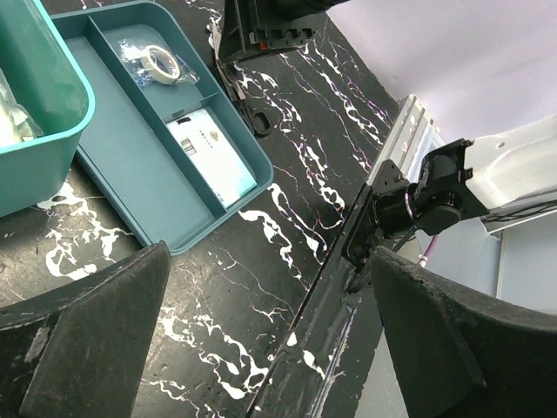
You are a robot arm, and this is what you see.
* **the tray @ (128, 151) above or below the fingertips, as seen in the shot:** Above
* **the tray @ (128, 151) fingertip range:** 21 centimetres
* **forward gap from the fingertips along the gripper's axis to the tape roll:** 24 centimetres
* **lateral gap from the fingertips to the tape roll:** Left: 11 centimetres
